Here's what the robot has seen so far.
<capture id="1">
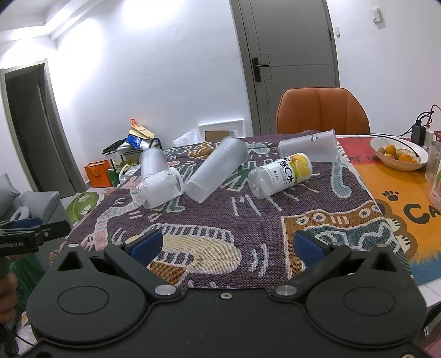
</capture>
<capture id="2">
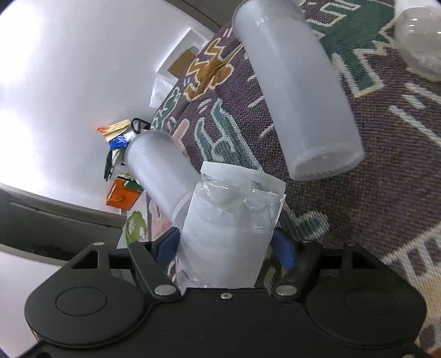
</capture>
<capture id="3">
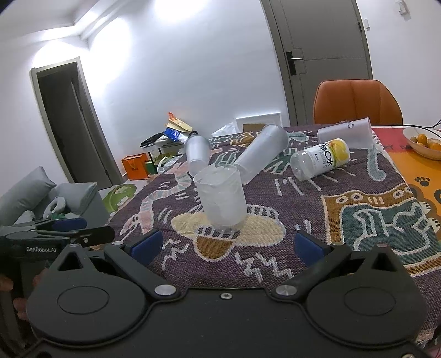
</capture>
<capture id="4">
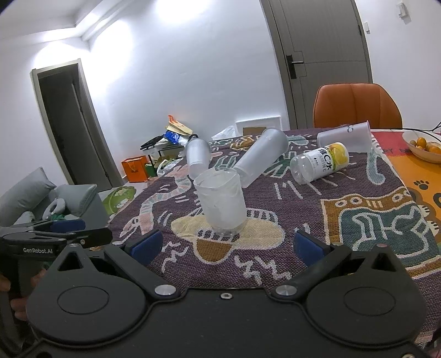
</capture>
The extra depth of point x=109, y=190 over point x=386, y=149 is 229.8cm.
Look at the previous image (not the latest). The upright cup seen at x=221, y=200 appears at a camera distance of 29.5cm.
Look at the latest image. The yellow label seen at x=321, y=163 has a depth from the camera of 38.4cm.
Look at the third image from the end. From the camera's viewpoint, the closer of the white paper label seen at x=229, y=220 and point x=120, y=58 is the white paper label seen at x=229, y=220.
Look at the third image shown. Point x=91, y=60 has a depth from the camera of 208.4cm.
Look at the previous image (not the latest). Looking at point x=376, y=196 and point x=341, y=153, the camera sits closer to point x=376, y=196.
